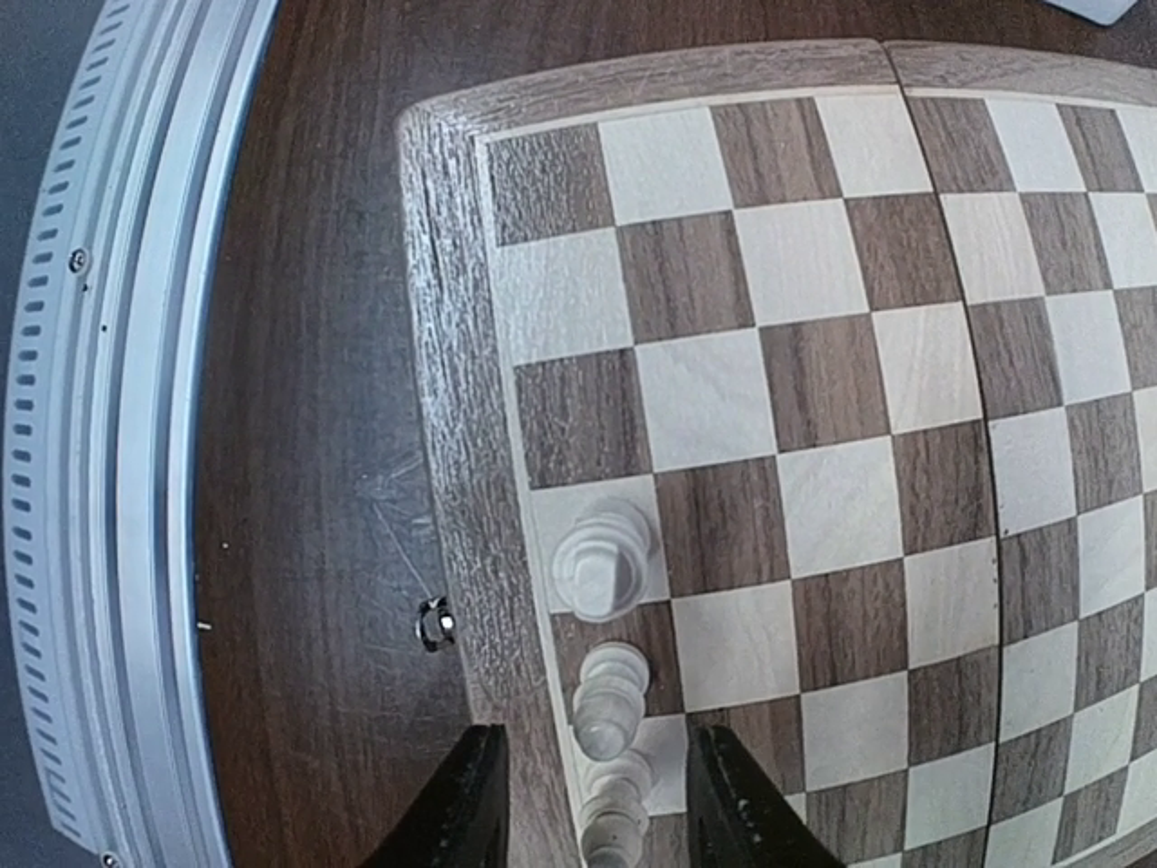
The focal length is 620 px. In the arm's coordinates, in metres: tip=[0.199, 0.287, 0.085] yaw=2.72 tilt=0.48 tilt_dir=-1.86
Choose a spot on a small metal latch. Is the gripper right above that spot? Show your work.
Small metal latch: pixel (440, 637)
Going straight down, the gripper lands at: (601, 733)
Gap right in the picture ~ -0.047 m
Gap up in the picture ~ 0.003 m
Picture right, in the arm's axes = (cos(yaw), sin(yaw)) = (cos(2.72), sin(2.72)) = (-0.912, 0.409)
Picture up, in the arm's axes = (-sin(yaw), cos(yaw)) = (-0.409, -0.912)
Move = gap right * picture right + gap up * picture up = -0.047 * (-0.912, 0.409) + 0.003 * (-0.409, -0.912) = (0.042, -0.022) m
Target = tip + move = (0.199, 0.287) + (0.042, -0.022) = (0.241, 0.265) m
Distance to move = sqrt(0.042**2 + (-0.022)**2) = 0.047 m
Lined up (within 0.02 m)? 0.047 >= 0.02, so no
